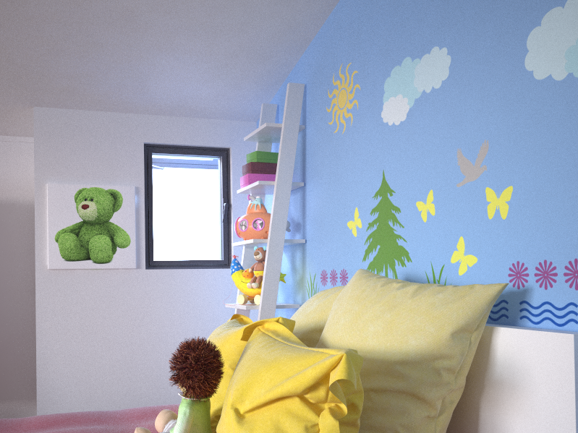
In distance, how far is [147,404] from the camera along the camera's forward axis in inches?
132

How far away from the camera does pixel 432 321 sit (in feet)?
5.36

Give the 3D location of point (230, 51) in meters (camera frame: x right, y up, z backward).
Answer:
(-0.27, 0.76, -3.03)

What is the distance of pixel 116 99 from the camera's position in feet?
10.9

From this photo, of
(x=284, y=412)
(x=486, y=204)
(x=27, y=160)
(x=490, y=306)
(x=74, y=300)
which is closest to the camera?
(x=284, y=412)

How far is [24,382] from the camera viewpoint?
3.47 m

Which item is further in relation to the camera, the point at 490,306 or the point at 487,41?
the point at 487,41

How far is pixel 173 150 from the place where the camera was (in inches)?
141

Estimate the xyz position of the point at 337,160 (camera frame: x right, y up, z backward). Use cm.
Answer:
(20, 23, -274)

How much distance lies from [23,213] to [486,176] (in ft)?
8.77

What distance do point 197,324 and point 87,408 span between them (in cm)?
72

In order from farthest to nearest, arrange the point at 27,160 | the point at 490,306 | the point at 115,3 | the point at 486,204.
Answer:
the point at 27,160, the point at 115,3, the point at 486,204, the point at 490,306

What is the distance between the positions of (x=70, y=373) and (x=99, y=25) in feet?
5.63

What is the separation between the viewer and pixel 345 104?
8.82ft

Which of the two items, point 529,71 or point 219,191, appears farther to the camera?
point 219,191

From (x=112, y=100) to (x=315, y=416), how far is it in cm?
235

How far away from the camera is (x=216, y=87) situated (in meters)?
3.33

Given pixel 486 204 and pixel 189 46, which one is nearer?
pixel 486 204

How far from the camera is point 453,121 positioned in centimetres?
200

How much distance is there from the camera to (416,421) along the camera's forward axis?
5.20 ft

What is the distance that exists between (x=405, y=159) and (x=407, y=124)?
0.12 meters

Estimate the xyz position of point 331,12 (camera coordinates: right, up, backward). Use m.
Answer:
(0.18, 0.87, -2.84)

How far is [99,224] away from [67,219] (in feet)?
0.53
